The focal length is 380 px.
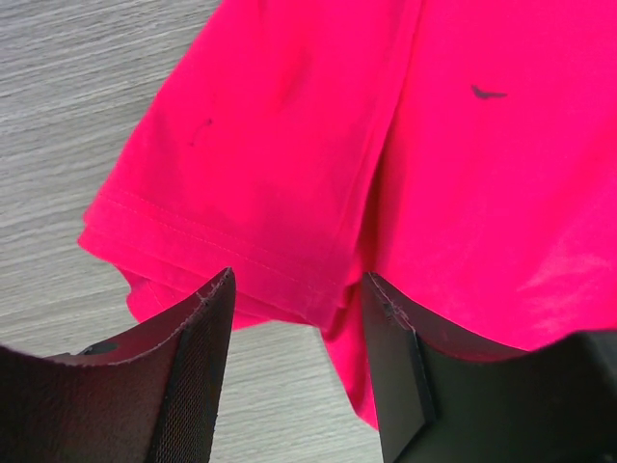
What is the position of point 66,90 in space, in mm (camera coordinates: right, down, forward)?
(-116, -68, 178)

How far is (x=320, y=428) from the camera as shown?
0.22 meters

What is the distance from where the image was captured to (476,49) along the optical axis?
16.2 cm

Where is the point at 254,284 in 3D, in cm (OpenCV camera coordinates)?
(-2.4, 2.2, 16.5)

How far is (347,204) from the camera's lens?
16.1cm

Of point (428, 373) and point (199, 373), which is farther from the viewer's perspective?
point (199, 373)

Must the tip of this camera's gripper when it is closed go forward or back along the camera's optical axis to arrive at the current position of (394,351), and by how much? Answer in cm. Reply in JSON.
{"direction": "back", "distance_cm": 5.1}

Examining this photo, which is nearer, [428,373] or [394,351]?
[428,373]

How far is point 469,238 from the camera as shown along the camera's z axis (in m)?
0.16

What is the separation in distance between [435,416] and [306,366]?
150mm

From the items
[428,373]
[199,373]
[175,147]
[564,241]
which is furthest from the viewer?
[564,241]

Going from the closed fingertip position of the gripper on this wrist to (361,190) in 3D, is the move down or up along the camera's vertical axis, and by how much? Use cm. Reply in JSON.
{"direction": "up", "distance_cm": 3.6}

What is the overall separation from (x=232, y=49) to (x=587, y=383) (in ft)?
0.58

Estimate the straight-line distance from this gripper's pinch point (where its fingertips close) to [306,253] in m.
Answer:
0.02

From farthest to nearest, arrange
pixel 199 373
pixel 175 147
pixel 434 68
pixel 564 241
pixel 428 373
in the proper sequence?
pixel 564 241, pixel 175 147, pixel 434 68, pixel 199 373, pixel 428 373

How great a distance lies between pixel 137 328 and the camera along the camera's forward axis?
0.295ft

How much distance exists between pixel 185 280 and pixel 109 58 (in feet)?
0.36

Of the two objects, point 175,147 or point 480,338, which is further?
point 175,147

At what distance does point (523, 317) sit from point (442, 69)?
139 mm

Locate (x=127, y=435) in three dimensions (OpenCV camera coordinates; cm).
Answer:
(-3.0, 3.3, 6.2)

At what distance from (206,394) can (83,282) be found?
13.2cm

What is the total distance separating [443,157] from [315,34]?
0.250 ft

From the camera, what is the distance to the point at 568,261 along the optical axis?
0.20m

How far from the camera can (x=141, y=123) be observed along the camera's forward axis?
175 mm

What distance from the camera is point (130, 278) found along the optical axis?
18.7 cm

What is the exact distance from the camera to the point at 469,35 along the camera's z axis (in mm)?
160

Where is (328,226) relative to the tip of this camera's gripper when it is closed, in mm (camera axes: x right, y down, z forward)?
(11, -21, 13)
